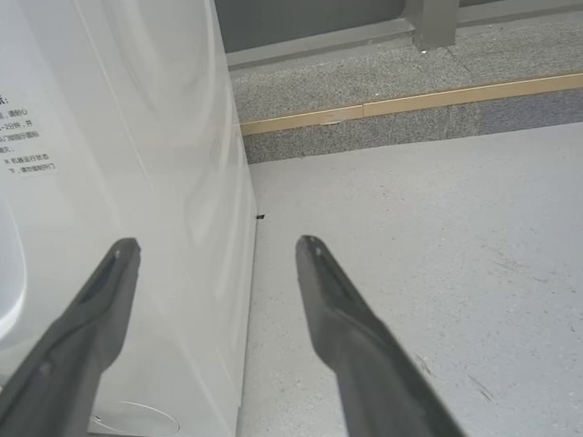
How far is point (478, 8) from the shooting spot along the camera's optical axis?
101.5cm

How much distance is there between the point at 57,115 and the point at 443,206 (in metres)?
0.697

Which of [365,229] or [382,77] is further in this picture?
[382,77]

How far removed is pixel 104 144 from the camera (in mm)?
212

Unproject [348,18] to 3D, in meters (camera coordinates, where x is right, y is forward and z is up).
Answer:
(0.144, 1.004, 0.506)

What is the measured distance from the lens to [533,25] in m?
1.010

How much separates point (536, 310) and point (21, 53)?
2.150 feet

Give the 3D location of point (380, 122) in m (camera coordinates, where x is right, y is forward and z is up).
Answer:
(0.188, 0.882, 0.207)

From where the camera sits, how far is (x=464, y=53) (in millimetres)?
957

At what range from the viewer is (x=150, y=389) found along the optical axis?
0.371 m

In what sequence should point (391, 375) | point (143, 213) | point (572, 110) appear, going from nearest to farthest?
point (391, 375), point (143, 213), point (572, 110)

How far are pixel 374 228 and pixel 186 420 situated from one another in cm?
45.7

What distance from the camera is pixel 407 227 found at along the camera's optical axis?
73.3 centimetres

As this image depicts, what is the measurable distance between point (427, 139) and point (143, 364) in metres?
0.773

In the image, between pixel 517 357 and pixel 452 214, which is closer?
pixel 517 357

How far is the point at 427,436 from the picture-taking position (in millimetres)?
68

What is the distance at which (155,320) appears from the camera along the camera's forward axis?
0.294m

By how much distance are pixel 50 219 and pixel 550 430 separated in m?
0.548

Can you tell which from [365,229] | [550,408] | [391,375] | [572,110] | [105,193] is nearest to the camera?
[391,375]

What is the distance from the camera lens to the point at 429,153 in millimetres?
886

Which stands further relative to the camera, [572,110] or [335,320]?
[572,110]

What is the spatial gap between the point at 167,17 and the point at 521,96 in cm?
77.1

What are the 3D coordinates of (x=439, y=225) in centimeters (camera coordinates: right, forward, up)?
(24.6, 72.9, -1.0)
